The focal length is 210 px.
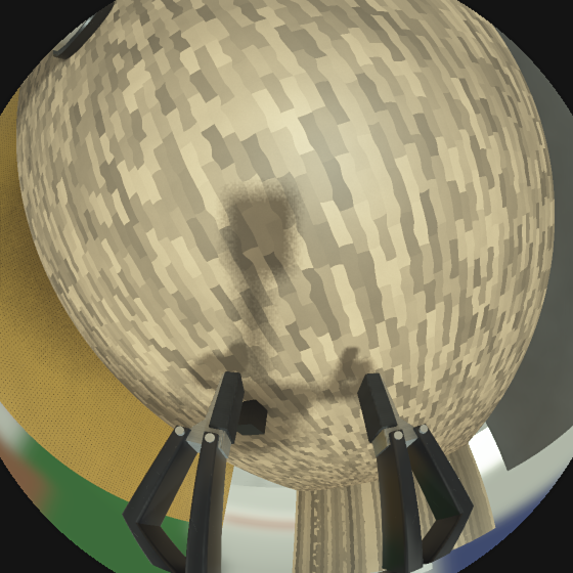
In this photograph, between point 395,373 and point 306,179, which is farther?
point 395,373

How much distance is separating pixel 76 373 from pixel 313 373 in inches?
23.29

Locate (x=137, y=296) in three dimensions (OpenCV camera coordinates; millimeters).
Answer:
(-120, 8, 138)

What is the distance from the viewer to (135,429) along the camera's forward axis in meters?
0.387

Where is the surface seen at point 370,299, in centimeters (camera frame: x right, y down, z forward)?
(5.5, 0.8, 12.8)

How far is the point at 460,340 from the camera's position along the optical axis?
14.2 cm

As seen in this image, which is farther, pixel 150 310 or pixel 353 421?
pixel 353 421

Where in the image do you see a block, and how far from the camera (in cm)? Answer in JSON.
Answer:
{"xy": [252, 419], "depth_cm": 16.2}

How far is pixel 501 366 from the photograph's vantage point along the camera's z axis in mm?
165

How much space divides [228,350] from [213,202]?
10.9cm

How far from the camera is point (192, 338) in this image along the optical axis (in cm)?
15.1

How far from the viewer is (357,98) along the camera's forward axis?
7.5 centimetres

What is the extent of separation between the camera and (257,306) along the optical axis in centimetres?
13.4

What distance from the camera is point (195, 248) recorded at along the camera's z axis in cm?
11.9

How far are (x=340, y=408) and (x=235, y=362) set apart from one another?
4.72 inches

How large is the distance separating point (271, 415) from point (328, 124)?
10.09 inches

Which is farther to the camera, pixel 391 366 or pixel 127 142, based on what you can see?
pixel 391 366

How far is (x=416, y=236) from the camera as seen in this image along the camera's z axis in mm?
107
